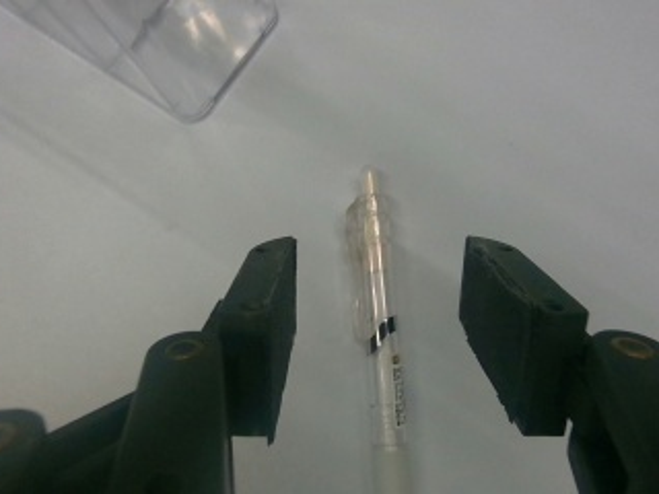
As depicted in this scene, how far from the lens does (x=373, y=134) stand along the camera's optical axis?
0.17 metres

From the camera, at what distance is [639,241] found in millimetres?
162

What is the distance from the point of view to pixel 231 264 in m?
0.17

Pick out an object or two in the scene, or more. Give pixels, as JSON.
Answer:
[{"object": "clear pen", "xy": [375, 318]}, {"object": "clear box", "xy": [159, 40]}]

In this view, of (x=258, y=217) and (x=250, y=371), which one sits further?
(x=258, y=217)

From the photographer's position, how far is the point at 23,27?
184 mm

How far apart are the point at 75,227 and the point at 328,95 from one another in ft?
0.36

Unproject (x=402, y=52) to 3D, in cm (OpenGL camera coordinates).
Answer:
(2.9, 7.8, -17.7)

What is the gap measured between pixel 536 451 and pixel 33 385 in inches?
7.03

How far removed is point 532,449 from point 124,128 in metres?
0.19

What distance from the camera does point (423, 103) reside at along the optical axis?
6.82 inches

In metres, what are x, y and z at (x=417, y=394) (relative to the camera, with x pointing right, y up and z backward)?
(0.031, -0.052, -0.157)

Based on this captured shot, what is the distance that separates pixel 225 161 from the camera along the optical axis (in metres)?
0.17

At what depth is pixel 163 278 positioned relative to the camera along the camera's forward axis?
0.544ft

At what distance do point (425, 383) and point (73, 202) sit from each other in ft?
0.48

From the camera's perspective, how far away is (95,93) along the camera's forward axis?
0.586ft

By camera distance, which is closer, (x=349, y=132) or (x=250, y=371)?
(x=250, y=371)
